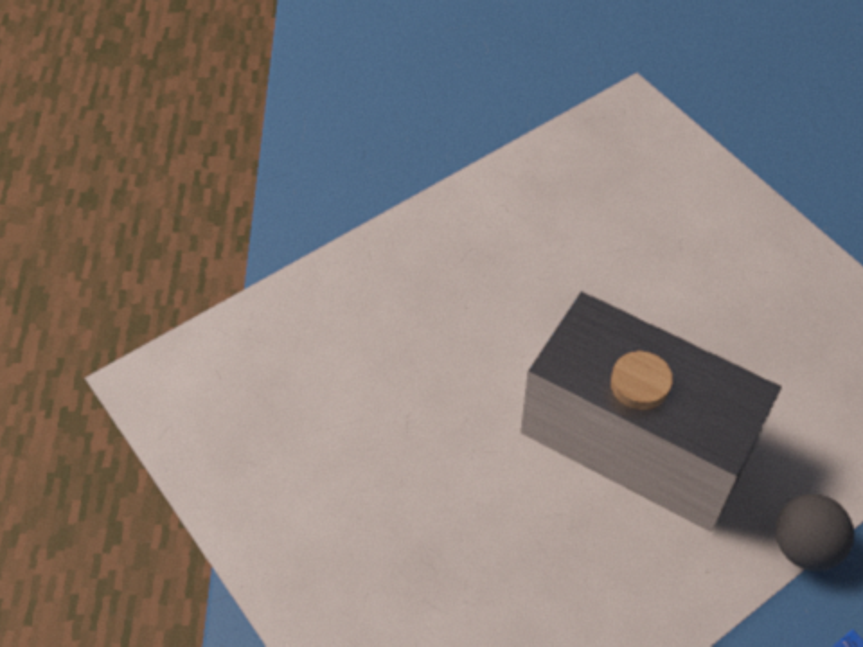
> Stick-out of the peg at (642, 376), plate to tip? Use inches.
0.3
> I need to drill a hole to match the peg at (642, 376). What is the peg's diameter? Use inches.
1.1
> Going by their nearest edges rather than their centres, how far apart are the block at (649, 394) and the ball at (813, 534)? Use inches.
1.0
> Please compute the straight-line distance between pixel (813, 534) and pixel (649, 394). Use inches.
4.0
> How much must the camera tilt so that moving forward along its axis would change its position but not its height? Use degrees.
56
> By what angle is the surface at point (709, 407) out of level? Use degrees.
0
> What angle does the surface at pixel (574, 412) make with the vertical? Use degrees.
0
